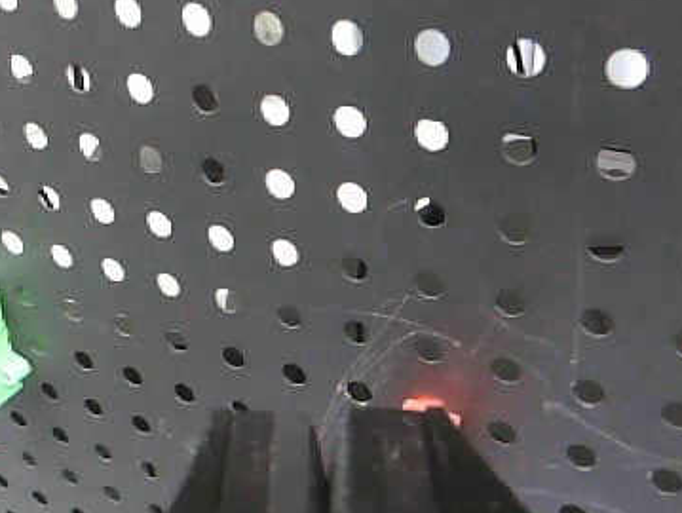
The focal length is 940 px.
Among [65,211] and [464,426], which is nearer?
[464,426]

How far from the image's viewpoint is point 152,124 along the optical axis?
0.659ft

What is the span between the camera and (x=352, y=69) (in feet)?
0.56

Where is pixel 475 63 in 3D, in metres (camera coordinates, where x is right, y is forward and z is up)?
(0.023, 0.161, 0.033)

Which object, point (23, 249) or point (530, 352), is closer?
point (530, 352)

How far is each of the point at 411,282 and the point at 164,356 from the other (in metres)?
0.08

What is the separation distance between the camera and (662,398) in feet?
0.58

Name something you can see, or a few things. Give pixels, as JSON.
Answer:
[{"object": "red switch", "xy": [426, 407]}]

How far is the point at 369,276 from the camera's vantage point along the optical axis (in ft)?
0.63

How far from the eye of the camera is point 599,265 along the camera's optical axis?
0.554ft

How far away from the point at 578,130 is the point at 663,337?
1.62 inches

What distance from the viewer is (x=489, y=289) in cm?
18.2

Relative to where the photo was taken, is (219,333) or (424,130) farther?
(219,333)

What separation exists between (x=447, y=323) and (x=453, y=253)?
0.65 inches

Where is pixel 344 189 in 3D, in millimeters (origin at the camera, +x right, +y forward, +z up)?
(1, 186, 13)

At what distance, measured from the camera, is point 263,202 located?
19.7 cm

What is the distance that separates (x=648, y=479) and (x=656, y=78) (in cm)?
8.1

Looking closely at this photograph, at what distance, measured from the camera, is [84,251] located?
0.23 m
